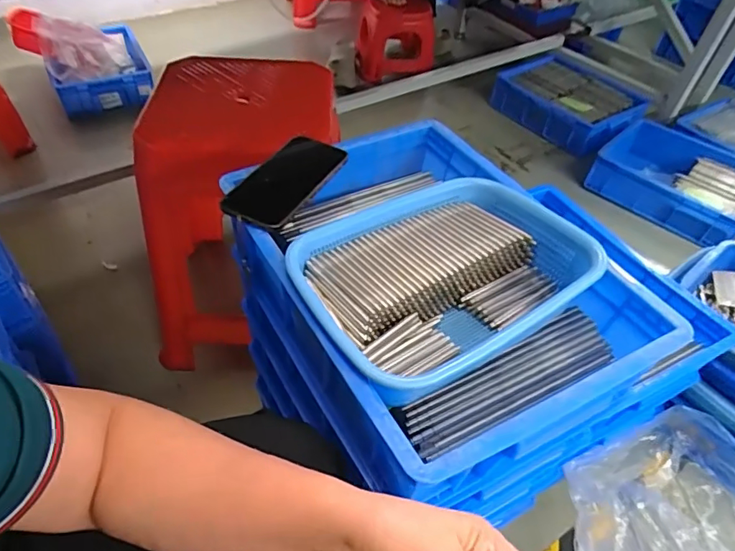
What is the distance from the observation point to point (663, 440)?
34.20 inches

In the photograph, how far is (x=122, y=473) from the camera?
306mm

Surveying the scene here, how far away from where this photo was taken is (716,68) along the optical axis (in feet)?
5.550

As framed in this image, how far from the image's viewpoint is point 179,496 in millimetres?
304

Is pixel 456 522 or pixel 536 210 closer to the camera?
pixel 456 522

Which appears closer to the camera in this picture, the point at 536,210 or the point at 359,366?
the point at 359,366

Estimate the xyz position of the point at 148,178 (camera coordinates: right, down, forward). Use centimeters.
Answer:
(-31.4, -13.5, 69.6)

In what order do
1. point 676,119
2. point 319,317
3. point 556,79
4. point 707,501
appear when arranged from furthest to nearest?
point 556,79, point 676,119, point 707,501, point 319,317

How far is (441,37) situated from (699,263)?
152.6cm

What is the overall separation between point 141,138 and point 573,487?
829mm

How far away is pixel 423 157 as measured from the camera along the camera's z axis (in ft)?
2.318

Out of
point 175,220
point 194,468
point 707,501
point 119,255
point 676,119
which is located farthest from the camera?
point 676,119

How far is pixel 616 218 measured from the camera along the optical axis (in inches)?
60.03

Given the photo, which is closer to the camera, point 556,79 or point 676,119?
point 676,119

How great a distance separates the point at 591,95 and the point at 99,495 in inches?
72.87

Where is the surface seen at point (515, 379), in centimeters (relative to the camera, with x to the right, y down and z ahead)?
(13.9, 10.2, 47.8)

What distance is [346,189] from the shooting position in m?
0.661

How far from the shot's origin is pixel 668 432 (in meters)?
0.889

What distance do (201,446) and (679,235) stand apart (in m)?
1.454

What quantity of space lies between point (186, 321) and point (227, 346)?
91 millimetres

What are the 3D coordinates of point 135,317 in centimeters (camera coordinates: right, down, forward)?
(-51.4, 9.4, 104.6)

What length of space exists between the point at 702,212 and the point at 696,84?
53.4 cm

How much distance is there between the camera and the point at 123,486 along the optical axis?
30.3 centimetres
